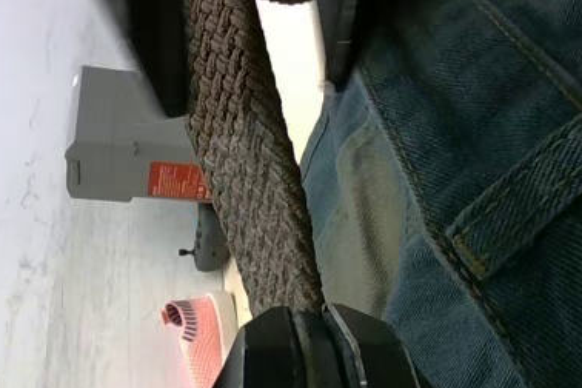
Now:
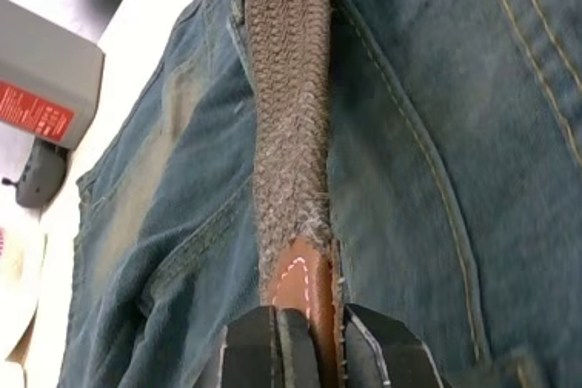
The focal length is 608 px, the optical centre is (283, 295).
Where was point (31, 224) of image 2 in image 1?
[216, 287]
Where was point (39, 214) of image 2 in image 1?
[221, 276]
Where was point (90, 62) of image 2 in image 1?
hidden
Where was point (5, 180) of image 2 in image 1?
[182, 251]
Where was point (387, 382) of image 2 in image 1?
on the gripper
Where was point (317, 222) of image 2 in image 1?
moved
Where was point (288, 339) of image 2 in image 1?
on the gripper
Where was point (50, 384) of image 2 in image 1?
out of view
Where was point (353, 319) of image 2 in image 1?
on the gripper
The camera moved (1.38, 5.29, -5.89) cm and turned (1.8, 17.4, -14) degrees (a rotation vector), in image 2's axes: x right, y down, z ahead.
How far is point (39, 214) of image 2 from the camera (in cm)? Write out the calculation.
Match in image 1: (221, 276)
Lens distortion: small
Without the rotation = (221, 276) rotated by (-1.8, -17.4, 14) degrees = (29, 255)
Parallax in y = 255 - 214 = 41 px
Pixels from centre = 255 - 295 = -40 px
Depth = (focal length · move down - pixels from centre · move ahead) / parallax = (608 · 5.29 - (-40) · (-5.89)) / 41 = (3216.32 - 235.6) / 41 = 2980.72 / 41 = 72.7 cm
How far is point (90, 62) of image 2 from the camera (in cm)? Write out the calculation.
Match in image 1: hidden, so can't triangulate
Depth ≈ 67.6 cm
